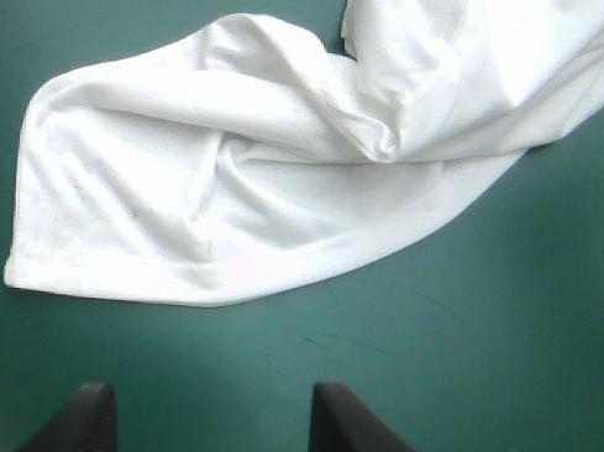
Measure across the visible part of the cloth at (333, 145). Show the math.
Real size ≈ 33.2 cm
Edges: (16, 185), (591, 114)
Size in pixels = sqrt((591 - 16)^2 + (185 - 114)^2) = 579 px
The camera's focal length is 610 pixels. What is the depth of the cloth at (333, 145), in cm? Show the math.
Distance from the camera = focal length * real size / size in pixels = 610 * 33.2 / 579 = 35.0 cm
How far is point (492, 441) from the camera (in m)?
0.33
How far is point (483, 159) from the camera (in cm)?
35.4
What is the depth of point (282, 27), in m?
0.34
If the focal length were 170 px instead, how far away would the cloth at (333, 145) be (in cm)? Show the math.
Distance from the camera = focal length * real size / size in pixels = 170 * 33.2 / 579 = 9.7 cm
